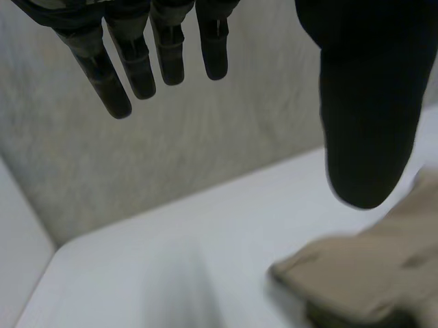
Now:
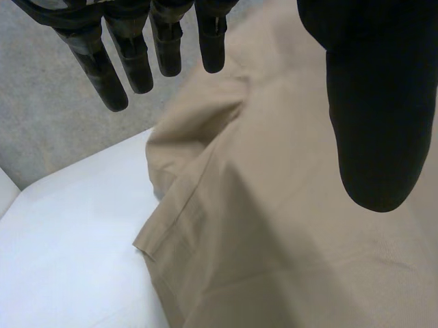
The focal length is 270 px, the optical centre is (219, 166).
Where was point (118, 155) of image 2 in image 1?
[158, 227]
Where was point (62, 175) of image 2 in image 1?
[100, 240]
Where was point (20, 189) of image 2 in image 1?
[58, 247]
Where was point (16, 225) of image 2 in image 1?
[52, 304]
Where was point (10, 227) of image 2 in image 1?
[46, 305]
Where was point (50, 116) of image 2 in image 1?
[96, 178]
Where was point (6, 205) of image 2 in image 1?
[42, 269]
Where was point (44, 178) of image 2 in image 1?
[81, 237]
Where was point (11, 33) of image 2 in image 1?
[75, 102]
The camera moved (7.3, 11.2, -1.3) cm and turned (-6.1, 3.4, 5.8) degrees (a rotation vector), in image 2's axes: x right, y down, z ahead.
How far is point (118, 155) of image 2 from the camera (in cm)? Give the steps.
Same point in image 1: (158, 227)
Lens distortion: small
With the camera's turn undone = (158, 227) rotated by (6.1, -3.4, -5.8) degrees = (147, 205)
Parallax in y = 205 - 155 = 50 px
Pixels from centre = 205 - 166 = 39 px
Depth = (focal length * move down - pixels from centre * move ahead) / parallax = (270 * 11.2 - 39 * (-1.3)) / 50 = (3024 - (-50.7)) / 50 = 3074.7 / 50 = 61.5 cm
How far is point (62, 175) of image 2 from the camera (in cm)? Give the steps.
Same point in image 1: (100, 240)
Lens distortion: small
With the camera's turn undone = (100, 240) rotated by (6.1, -3.4, -5.8) degrees = (90, 224)
Parallax in y = 224 - 175 = 49 px
Pixels from centre = 224 - 166 = 58 px
Depth = (focal length * move down - pixels from centre * move ahead) / parallax = (270 * 11.2 - 58 * (-1.3)) / 49 = (3024 - (-75.4)) / 49 = 3099.4 / 49 = 63.3 cm
